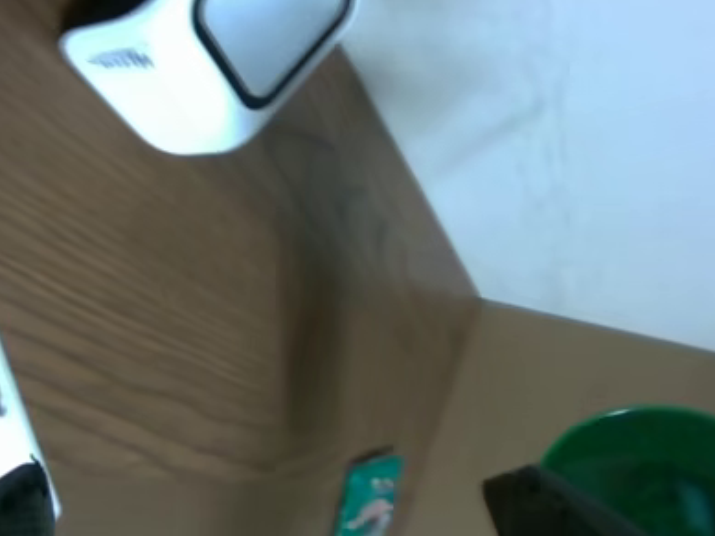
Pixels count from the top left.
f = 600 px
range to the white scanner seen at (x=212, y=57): 0.261m
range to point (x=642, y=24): 0.400m
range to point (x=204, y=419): 0.416m
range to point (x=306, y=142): 0.468m
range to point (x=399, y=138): 0.618m
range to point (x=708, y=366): 0.860m
